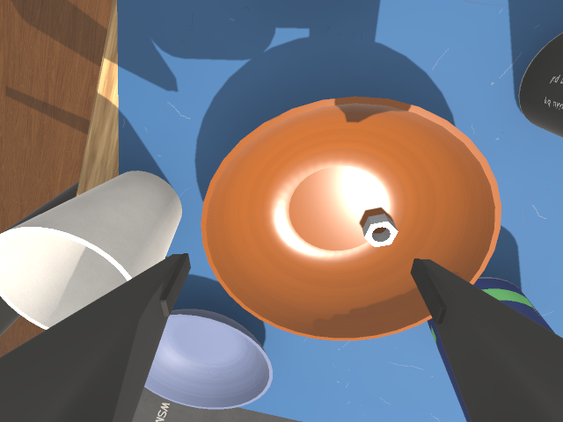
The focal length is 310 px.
the nut separation from fingertips (centimetres): 11
offset to the surface at (552, 103), gripper frame (centimetres): right: 12 / up: 5 / forward: 6
gripper lateral delta to the bowl at (208, 362) (centimetres): left: 8
the cup left-right offset from the jaws (centimetres): left: 10
the bowl at (323, 205) horizontal offset from tool tip (centimetres): right: 2
